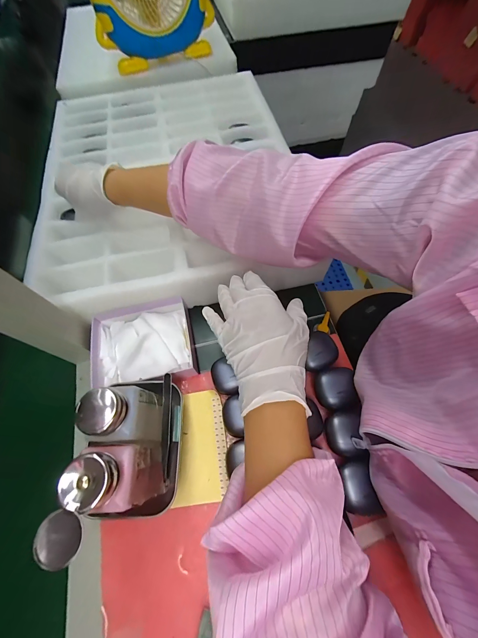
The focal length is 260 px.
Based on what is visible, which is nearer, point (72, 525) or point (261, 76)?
point (72, 525)

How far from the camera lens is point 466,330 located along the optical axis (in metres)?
0.19

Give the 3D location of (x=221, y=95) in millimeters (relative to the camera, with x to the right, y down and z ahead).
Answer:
(-37, -479, 550)

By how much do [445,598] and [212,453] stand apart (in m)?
0.22

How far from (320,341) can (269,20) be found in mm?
938

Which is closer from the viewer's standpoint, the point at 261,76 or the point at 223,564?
the point at 223,564

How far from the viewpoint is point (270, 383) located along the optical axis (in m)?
0.20

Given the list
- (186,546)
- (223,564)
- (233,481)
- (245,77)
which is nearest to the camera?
(223,564)

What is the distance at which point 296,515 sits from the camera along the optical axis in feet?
0.49

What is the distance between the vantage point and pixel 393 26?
812mm

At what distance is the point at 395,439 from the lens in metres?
0.21

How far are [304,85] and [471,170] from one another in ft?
3.34

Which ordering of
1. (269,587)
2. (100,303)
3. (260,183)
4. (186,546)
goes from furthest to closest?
(100,303), (186,546), (260,183), (269,587)

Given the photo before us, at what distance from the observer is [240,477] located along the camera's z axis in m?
0.21

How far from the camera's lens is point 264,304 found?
24.5 centimetres

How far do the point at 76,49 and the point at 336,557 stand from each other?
135.7 centimetres

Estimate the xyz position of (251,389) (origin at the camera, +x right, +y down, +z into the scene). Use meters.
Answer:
(0.010, 0.056, 0.205)

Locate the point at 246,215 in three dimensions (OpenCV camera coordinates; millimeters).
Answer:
(8, -109, 270)

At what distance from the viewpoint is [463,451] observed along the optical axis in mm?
178

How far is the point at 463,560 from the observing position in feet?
0.46

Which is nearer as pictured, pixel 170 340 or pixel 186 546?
pixel 186 546

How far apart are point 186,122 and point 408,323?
578 mm

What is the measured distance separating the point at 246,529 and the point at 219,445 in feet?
0.54
